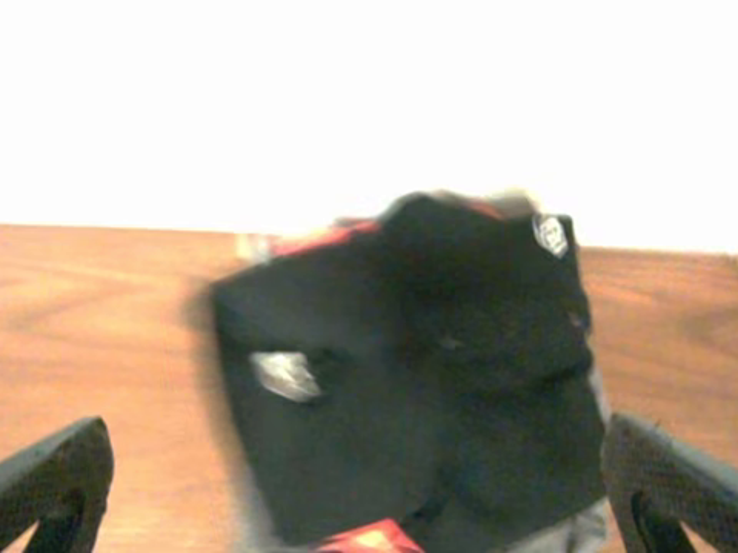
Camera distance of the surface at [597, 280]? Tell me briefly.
0.512m, roughly.
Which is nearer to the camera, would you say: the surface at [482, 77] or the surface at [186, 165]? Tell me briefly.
The surface at [482, 77], by the look of it.
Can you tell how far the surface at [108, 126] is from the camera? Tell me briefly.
Depth: 0.367m.
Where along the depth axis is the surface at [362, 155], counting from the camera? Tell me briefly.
0.398m.
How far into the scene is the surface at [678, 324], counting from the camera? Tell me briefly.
Approximately 0.497m.
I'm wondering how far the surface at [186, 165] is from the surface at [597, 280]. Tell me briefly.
That's roughly 0.408m.
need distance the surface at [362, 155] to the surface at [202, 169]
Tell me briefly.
My estimate is 0.135m.
